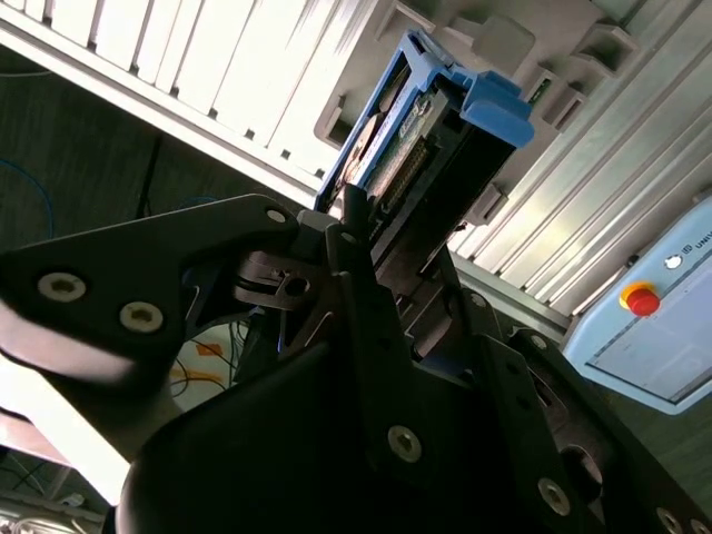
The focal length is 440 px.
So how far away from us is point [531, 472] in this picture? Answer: 7.1 cm from the camera.
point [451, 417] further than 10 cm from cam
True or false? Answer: False
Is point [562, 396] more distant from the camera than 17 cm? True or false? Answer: False
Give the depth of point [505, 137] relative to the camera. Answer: Estimated at 11.2 cm.
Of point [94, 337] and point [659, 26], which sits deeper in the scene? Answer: The more distant is point [659, 26].
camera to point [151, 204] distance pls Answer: It's about 139.4 cm away.
